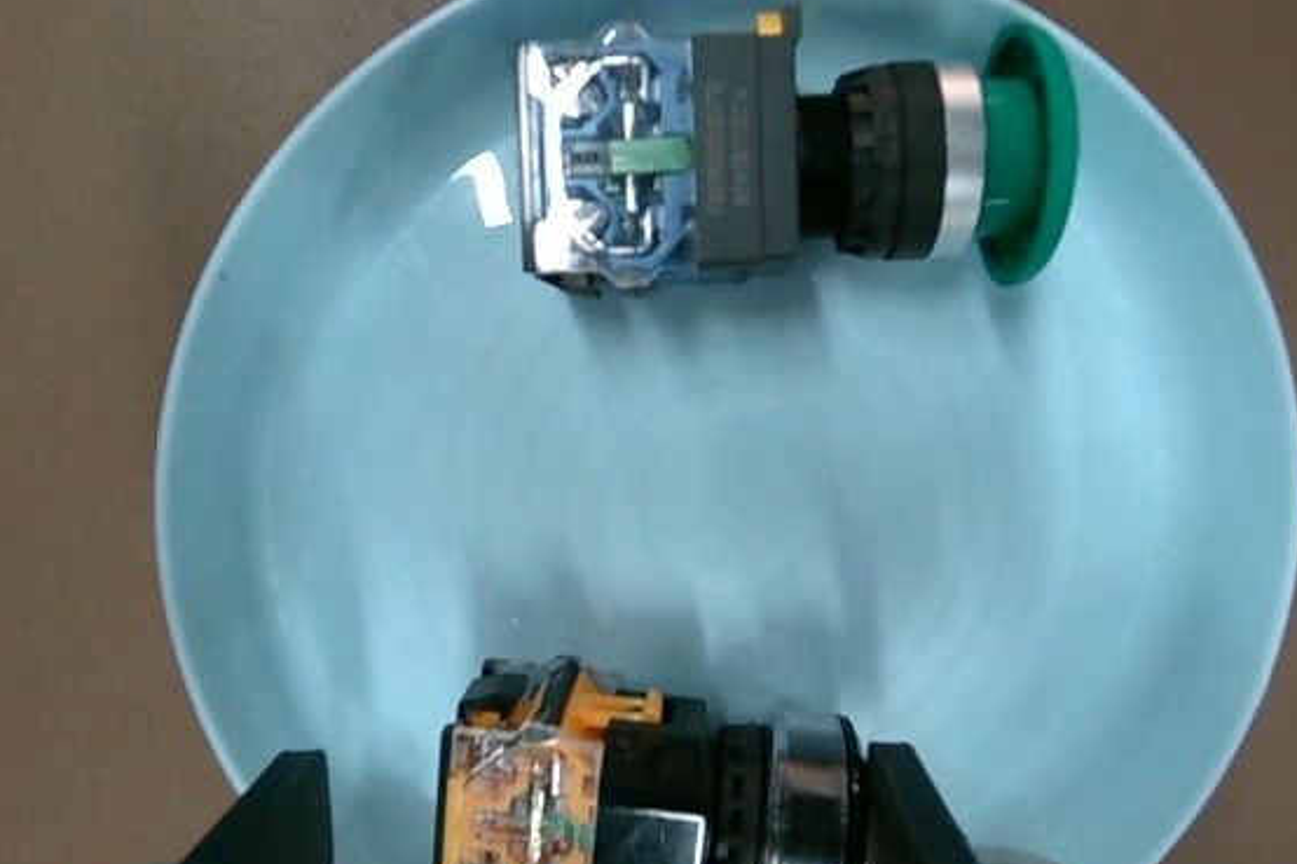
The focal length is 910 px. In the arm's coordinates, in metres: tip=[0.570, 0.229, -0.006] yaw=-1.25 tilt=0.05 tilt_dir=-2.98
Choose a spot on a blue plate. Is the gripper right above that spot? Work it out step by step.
Blue plate: pixel (968, 516)
Spot straight below the gripper: (603, 764)
Error right in the picture ≈ 0.067 m
Error up in the picture ≈ 0.043 m
Picture right, in the arm's axes = (cos(yaw), sin(yaw)) = (cos(-1.25), sin(-1.25)) = (0.315, -0.949)
Picture up, in the arm's axes = (-sin(yaw), cos(yaw)) = (0.949, 0.315)
Move = error right * picture right + error up * picture up = 0.067 * (0.315, -0.949) + 0.043 * (0.949, 0.315) = (0.062, -0.050) m
New position = tip + move = (0.570, 0.229) + (0.062, -0.050) = (0.632, 0.179) m
Length of the move = sqrt(0.062^2 + (-0.050)^2) = 0.080 m
Lined up (within 0.02 m)? 0.080 >= 0.02, so no
